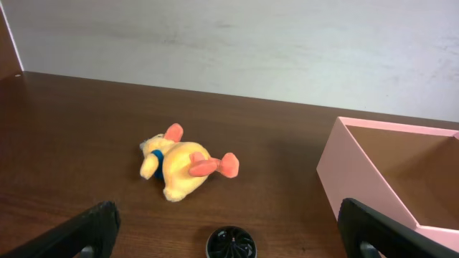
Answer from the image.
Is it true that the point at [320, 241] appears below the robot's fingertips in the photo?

Yep.

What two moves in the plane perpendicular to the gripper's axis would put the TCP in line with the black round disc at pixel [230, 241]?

The in-plane displacement from the gripper axis to the black round disc at pixel [230, 241] amounts to 0.003 m right and 0.139 m down.

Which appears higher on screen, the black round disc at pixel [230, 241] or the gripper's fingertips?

In the image, the gripper's fingertips appear higher than the black round disc at pixel [230, 241].

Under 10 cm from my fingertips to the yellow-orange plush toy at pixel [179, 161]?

nope

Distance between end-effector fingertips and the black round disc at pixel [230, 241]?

0.169 m from the fingertips.

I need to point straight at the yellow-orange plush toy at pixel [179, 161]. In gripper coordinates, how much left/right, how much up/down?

The gripper should go 0.061 m left and 0.094 m down.

